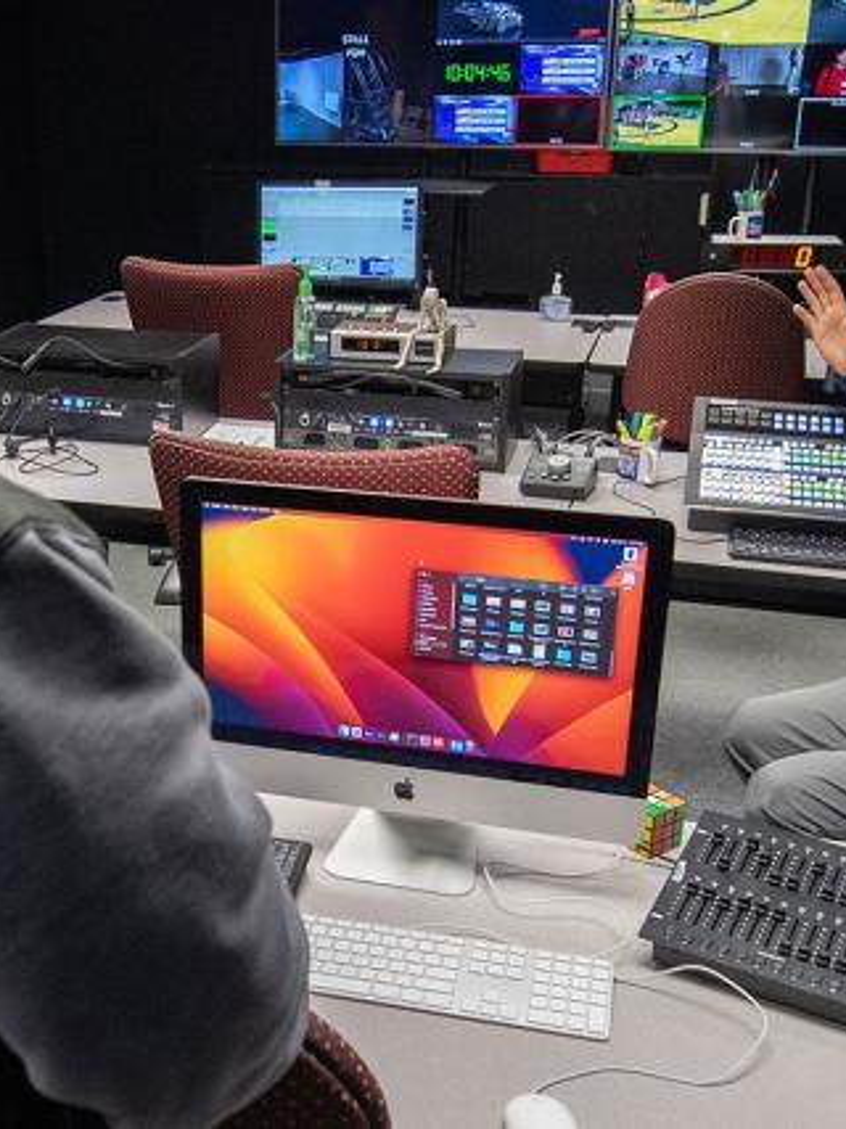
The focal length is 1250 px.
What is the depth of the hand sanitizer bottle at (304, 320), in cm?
262.1
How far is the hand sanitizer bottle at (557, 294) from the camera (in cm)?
437.9
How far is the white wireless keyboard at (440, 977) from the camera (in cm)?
115.1
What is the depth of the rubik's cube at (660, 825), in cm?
136.9
